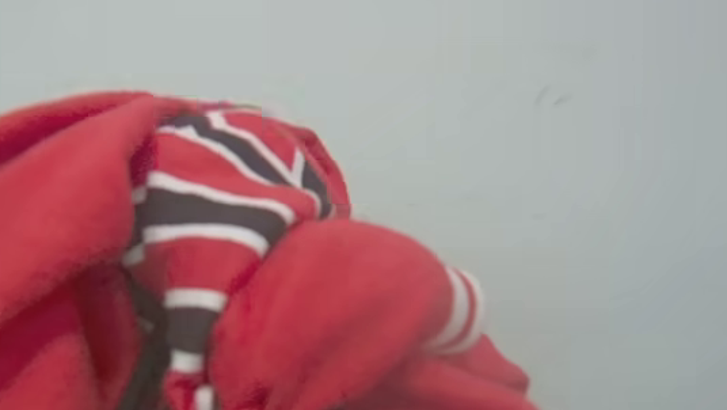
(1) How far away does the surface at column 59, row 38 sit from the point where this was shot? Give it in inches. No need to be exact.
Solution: 18 in or so.
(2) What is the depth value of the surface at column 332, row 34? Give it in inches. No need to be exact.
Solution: It's about 18 in away.
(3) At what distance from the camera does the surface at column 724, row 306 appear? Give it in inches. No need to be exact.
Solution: It's about 20 in away.
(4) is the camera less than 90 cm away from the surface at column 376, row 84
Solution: Yes
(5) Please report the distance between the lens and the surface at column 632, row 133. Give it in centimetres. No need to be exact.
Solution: The depth is 47 cm.
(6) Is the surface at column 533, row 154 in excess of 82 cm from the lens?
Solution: No
